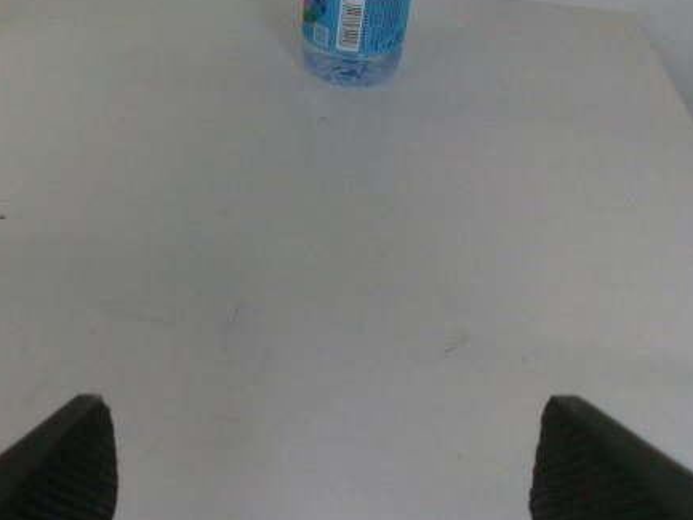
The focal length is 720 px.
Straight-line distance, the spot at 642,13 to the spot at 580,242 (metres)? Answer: approximately 0.326 metres
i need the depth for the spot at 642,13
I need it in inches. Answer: approximately 24.0 inches
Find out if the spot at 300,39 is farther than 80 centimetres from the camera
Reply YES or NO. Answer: NO
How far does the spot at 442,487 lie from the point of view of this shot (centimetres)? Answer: approximately 26.0 centimetres
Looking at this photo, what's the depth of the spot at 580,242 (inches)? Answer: approximately 14.8 inches
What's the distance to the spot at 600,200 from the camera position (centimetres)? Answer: approximately 40.5 centimetres
